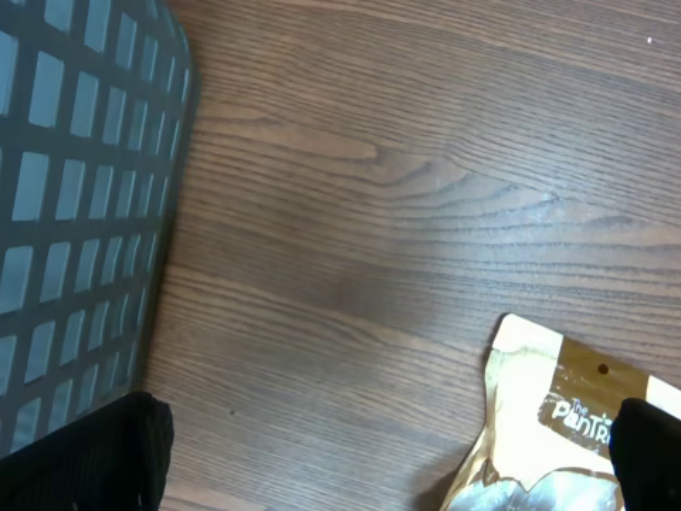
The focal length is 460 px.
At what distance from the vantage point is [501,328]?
319 mm

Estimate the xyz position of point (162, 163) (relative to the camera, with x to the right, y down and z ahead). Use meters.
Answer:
(-0.112, -0.058, 0.305)

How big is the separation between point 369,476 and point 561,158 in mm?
271

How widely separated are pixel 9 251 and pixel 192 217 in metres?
0.165

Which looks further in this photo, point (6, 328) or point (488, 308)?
point (488, 308)

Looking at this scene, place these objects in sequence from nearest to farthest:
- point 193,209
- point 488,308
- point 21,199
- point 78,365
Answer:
point 21,199 < point 78,365 < point 488,308 < point 193,209

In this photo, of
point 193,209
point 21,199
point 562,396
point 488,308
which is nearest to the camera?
point 21,199

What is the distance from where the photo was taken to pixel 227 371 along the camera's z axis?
0.352 m

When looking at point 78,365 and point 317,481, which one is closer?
point 78,365

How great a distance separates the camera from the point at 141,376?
1.180ft

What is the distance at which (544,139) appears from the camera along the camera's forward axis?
0.308 meters

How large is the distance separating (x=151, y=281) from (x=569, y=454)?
309 mm

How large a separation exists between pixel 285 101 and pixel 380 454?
267 mm

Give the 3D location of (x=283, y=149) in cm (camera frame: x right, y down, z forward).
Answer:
(-4.0, -7.5, 33.3)

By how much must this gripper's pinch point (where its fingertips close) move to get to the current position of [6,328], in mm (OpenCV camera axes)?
(-138, -5, 97)

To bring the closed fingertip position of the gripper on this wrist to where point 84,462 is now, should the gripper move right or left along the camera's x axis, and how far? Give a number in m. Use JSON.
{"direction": "left", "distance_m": 0.049}

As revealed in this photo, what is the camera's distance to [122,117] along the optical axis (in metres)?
0.241

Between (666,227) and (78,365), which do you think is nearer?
(78,365)

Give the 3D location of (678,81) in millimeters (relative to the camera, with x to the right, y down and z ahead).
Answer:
(232, -120, 293)

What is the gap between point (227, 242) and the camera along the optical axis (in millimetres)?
344

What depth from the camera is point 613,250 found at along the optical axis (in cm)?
30.7

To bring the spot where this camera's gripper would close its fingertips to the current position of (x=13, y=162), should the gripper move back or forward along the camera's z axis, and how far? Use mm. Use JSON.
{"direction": "forward", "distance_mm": 80}

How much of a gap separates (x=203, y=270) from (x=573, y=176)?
27.3 cm

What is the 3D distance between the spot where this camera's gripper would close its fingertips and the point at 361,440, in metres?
0.269

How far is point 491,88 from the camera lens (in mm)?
311

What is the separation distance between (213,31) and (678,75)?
0.326 meters

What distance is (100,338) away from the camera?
27.2 cm
